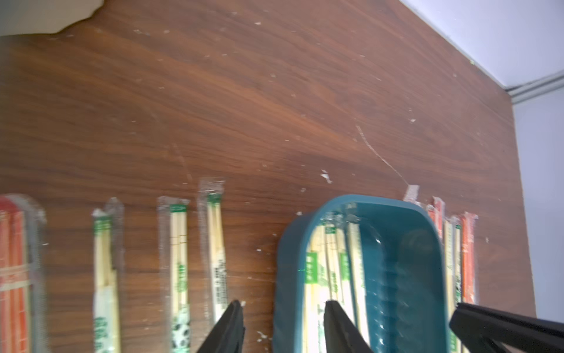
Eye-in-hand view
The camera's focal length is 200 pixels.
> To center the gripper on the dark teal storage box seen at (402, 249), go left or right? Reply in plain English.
With the gripper as reference, the dark teal storage box seen at (402, 249) sits to the right.
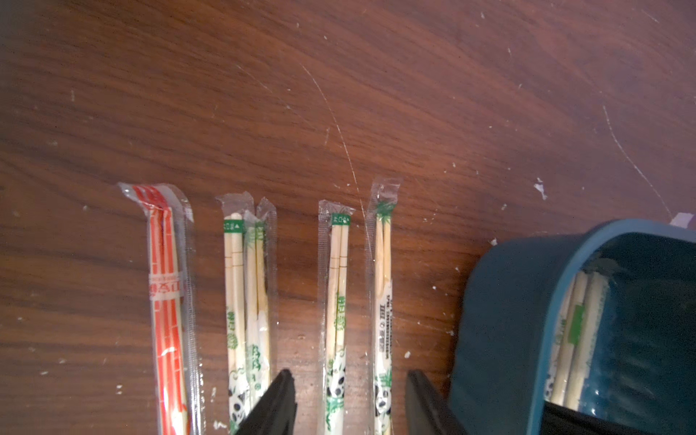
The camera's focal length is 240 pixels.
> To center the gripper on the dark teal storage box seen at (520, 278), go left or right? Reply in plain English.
With the gripper as reference, the dark teal storage box seen at (520, 278) sits to the right.
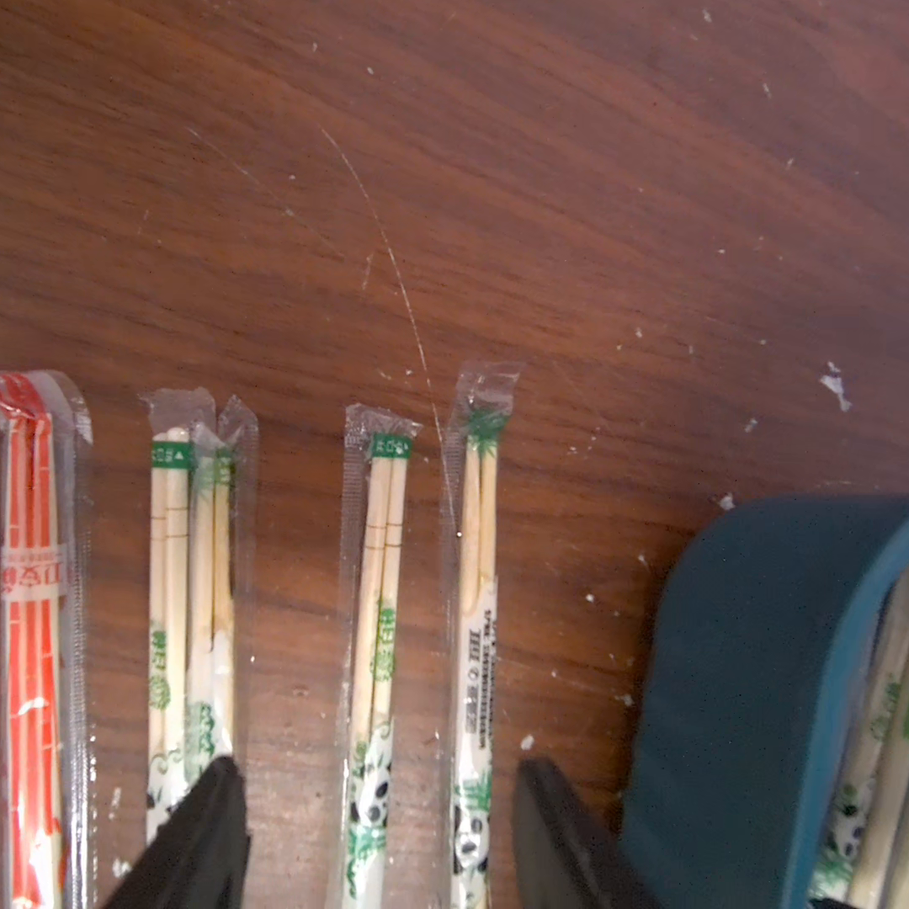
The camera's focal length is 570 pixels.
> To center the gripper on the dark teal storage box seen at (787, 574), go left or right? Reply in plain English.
With the gripper as reference, the dark teal storage box seen at (787, 574) sits to the right.
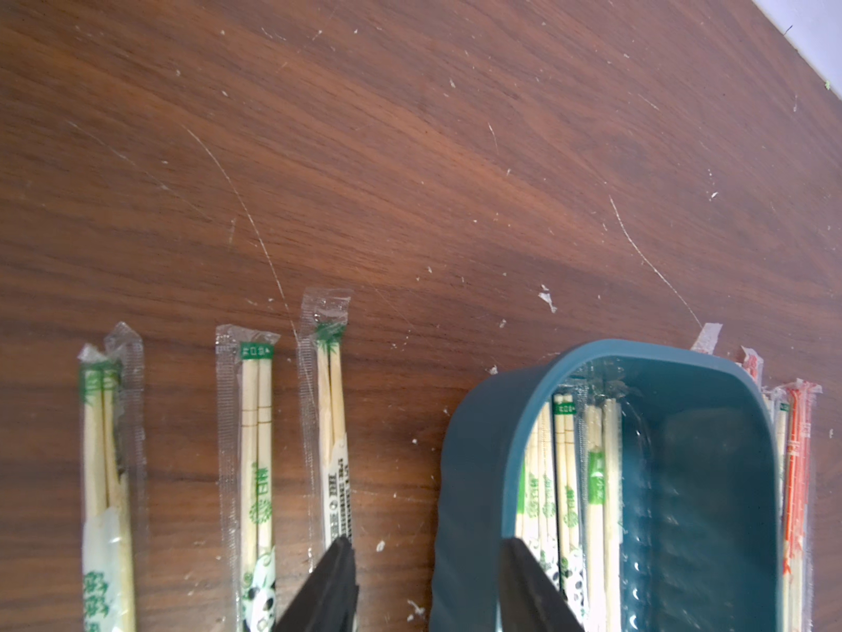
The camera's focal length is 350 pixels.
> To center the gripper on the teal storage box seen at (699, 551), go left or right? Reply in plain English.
With the gripper as reference, the teal storage box seen at (699, 551) sits to the right.
